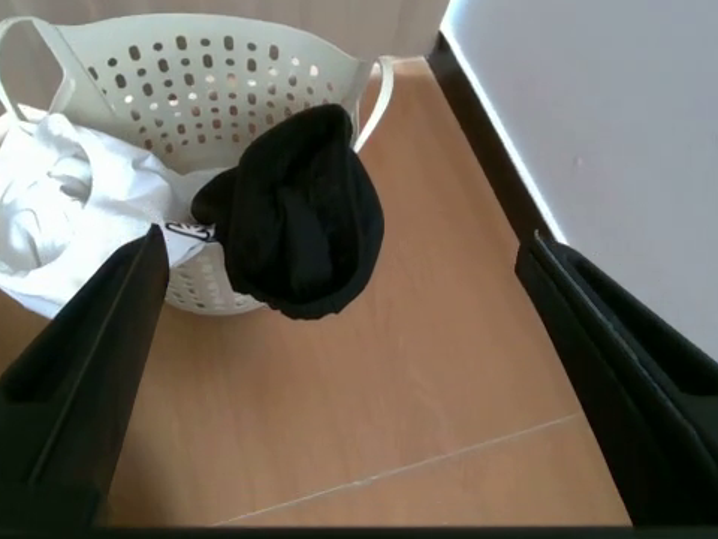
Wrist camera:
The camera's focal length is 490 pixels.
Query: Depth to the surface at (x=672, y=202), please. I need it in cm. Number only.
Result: 67.4
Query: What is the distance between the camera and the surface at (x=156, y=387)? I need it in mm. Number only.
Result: 733
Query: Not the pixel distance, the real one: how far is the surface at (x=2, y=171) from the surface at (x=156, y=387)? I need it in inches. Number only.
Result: 15.4
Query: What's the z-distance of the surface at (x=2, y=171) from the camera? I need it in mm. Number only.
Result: 473
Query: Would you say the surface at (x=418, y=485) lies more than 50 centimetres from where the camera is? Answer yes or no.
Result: yes
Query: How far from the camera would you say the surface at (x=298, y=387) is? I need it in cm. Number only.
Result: 77.2
